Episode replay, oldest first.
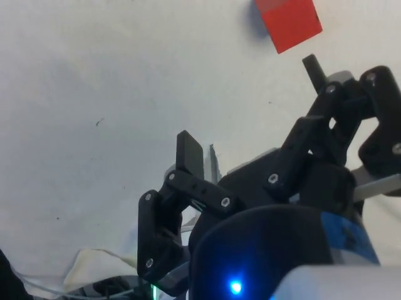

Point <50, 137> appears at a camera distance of 0.52 meters.
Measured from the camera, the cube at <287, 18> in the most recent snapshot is 0.37 meters away.
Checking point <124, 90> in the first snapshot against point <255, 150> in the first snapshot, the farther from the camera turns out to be point <255, 150> in the first snapshot.
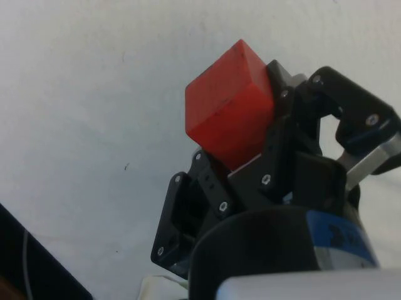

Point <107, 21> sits 0.41 meters from the camera.
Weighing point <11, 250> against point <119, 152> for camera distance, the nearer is point <119, 152>.
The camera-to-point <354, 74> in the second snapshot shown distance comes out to 0.44 meters.
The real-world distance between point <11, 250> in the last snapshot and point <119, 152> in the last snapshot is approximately 0.36 meters.
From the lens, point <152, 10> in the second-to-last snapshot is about 0.41 meters away.
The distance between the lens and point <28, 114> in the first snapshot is 0.49 meters.
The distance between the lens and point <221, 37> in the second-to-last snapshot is 0.44 meters.
